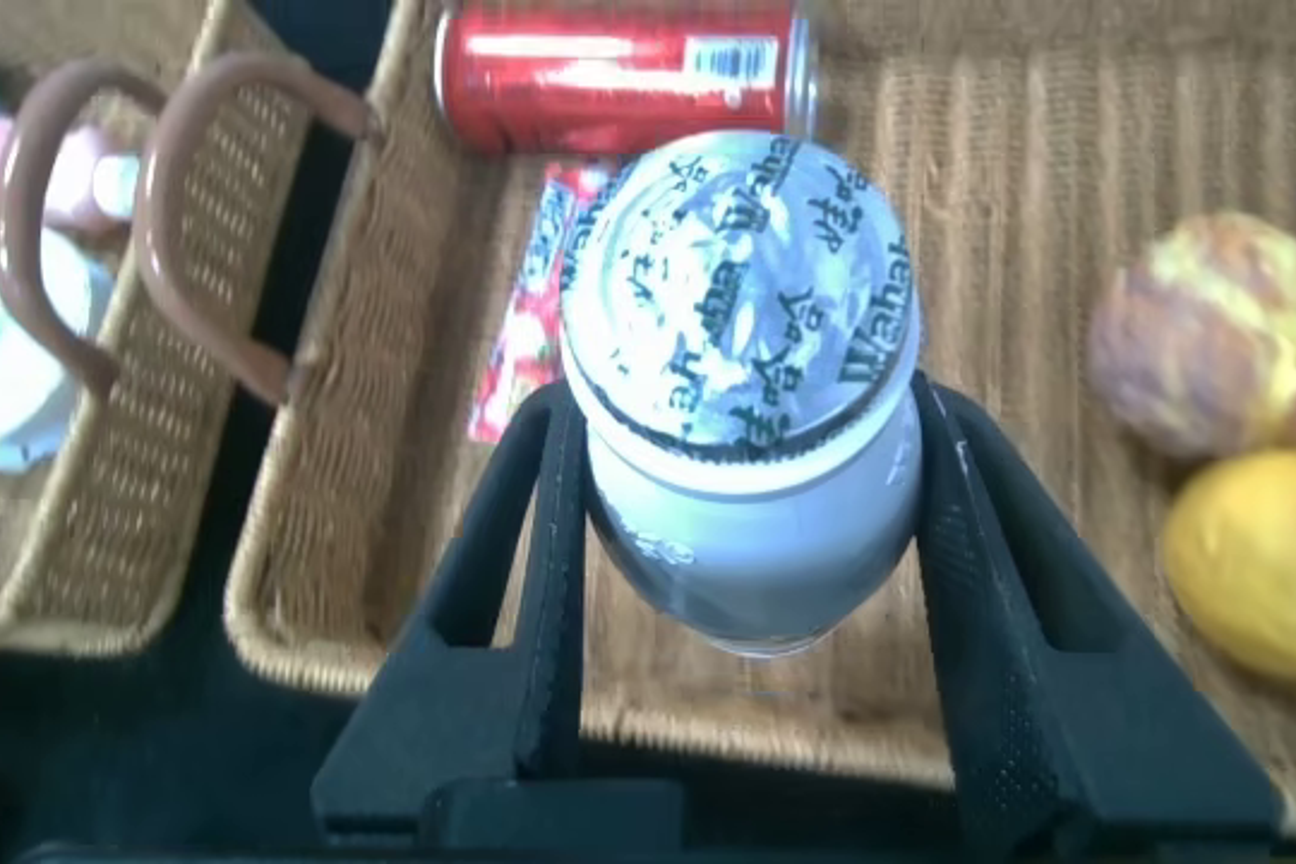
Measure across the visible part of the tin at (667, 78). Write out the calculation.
True size ~ 15.2 cm
Edge pixels: (435, 83), (817, 76)
Apparent size = sqrt((817 - 435)**2 + (83 - 76)**2) = 382 px
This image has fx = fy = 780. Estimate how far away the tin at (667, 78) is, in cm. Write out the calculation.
Distance from the camera = focal length * true size / apparent size = 780 * 15.2 / 382 = 31.0 cm
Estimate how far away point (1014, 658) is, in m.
0.077
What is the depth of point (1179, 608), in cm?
25.9
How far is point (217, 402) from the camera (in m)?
0.342
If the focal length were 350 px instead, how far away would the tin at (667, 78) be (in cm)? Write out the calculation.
Distance from the camera = focal length * true size / apparent size = 350 * 15.2 / 382 = 13.9 cm
